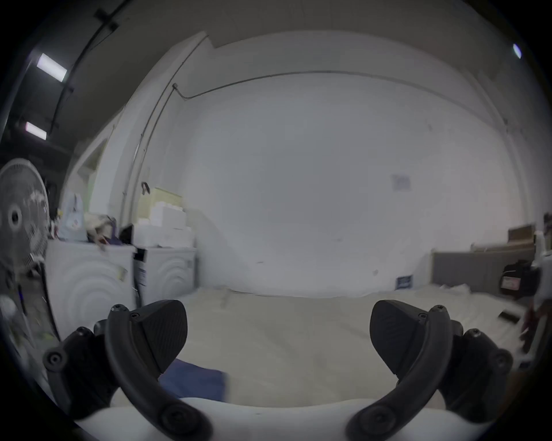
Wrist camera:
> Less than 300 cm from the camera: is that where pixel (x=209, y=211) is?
Yes
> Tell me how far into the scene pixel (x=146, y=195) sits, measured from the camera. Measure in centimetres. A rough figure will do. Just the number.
109
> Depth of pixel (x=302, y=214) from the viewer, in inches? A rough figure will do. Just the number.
54
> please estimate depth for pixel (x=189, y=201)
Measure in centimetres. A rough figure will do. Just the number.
161
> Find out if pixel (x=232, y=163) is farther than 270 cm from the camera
No
